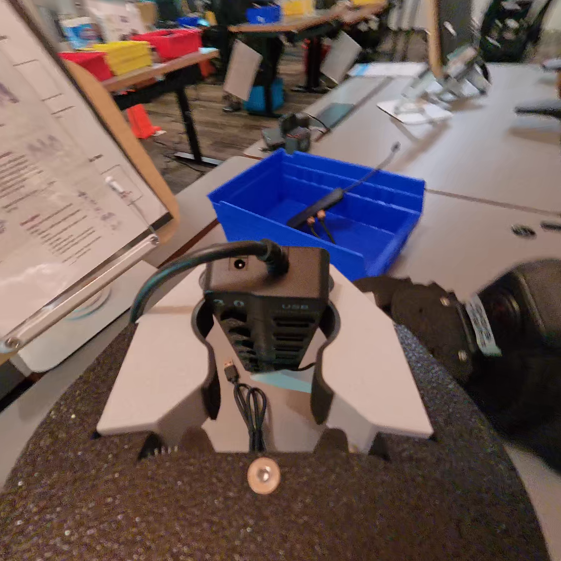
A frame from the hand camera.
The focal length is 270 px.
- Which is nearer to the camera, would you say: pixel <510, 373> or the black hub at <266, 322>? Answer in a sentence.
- The black hub at <266, 322> is closer.
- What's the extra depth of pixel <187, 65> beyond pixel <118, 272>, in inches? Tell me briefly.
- Close to 57.6 in.
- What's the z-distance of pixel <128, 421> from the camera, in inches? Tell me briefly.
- Close to 2.3 in.
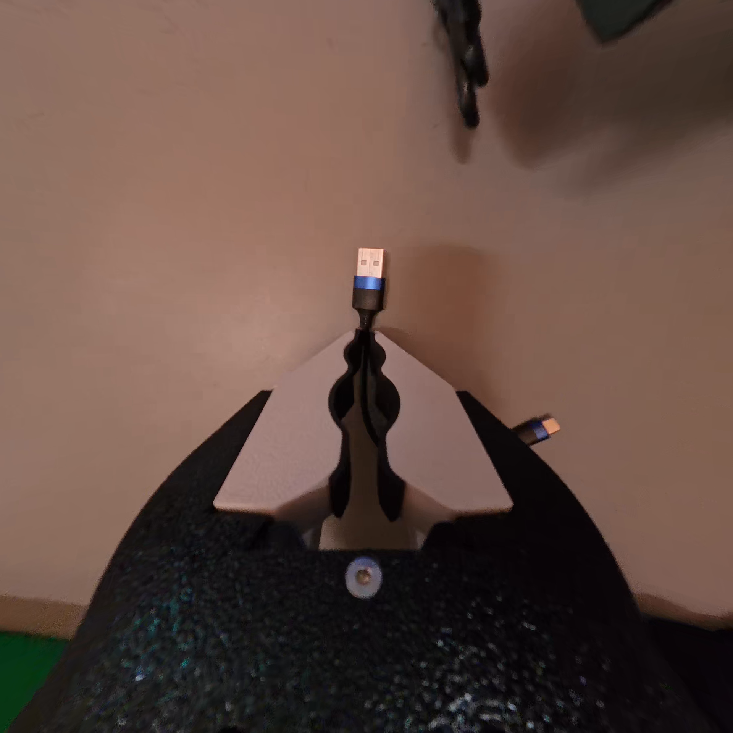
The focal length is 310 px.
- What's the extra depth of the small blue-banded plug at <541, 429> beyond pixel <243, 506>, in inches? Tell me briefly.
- Close to 4.1 in.
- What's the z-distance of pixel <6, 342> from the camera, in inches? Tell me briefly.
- Close to 5.7 in.
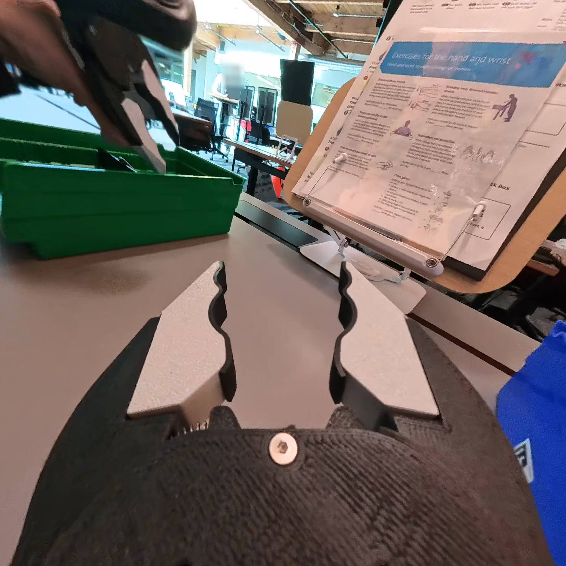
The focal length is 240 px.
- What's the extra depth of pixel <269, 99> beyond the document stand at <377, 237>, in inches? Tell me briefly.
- Close to 84.1 in.
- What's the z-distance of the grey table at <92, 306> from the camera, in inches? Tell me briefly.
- Close to 8.9 in.
